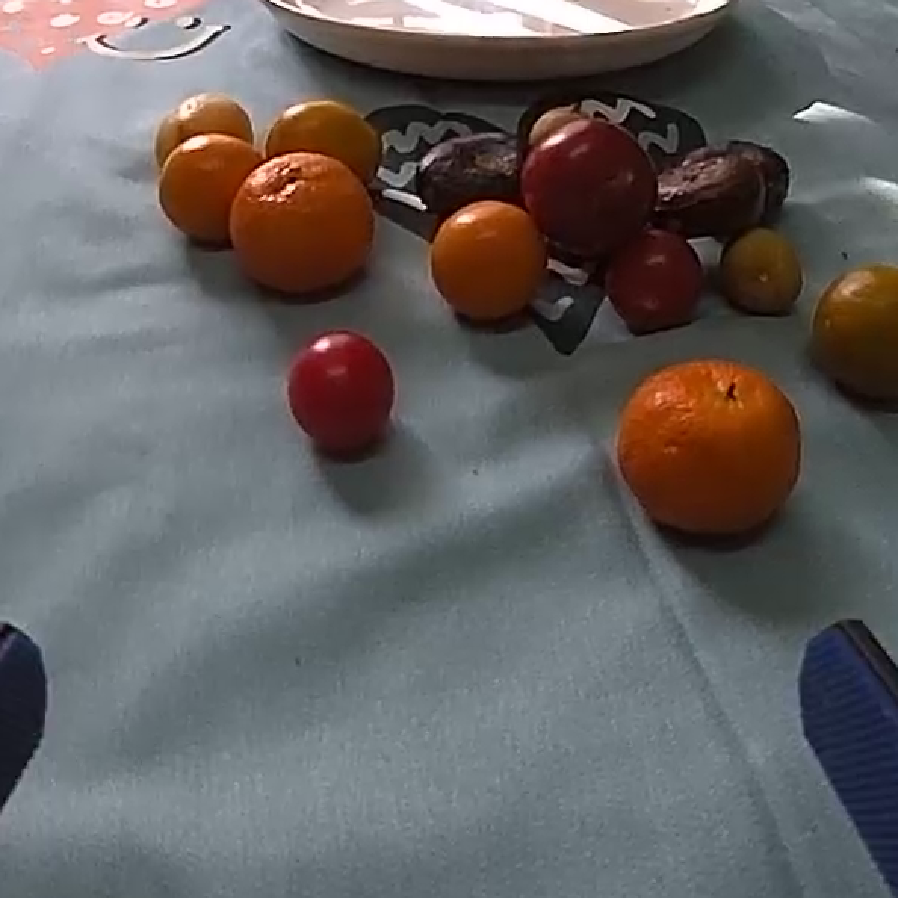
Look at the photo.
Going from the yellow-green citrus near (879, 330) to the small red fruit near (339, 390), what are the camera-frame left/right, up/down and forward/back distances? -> left by 146 millimeters, down by 16 millimeters and forward by 1 millimeter
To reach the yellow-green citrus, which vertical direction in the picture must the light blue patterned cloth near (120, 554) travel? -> up
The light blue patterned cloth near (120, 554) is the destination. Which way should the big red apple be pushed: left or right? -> left
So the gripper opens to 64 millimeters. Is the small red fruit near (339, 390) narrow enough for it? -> yes
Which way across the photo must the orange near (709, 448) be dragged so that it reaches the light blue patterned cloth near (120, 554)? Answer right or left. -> left
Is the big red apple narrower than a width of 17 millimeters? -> no
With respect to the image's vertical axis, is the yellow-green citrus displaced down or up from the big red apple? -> down
